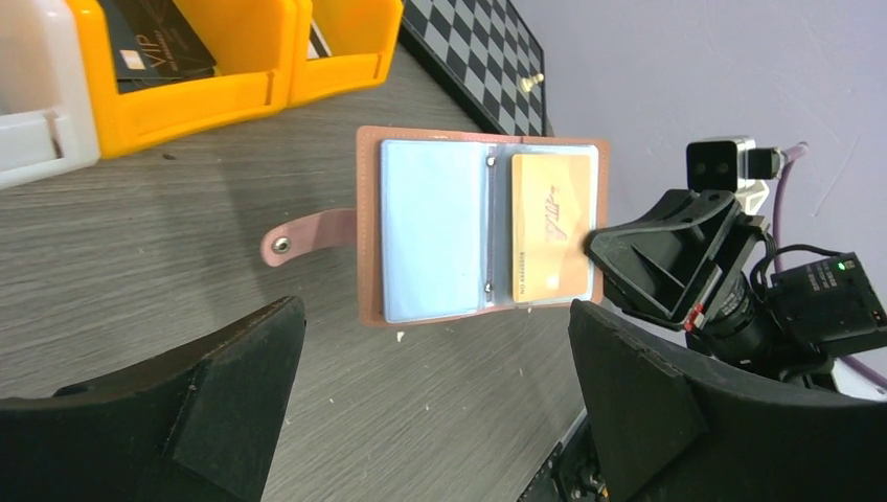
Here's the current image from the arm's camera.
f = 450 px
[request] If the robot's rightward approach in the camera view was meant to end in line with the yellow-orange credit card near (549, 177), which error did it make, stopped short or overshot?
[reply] Stopped short.
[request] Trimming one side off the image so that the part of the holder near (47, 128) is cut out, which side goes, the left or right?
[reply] Left.
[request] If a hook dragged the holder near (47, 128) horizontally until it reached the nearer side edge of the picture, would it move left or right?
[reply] Left.
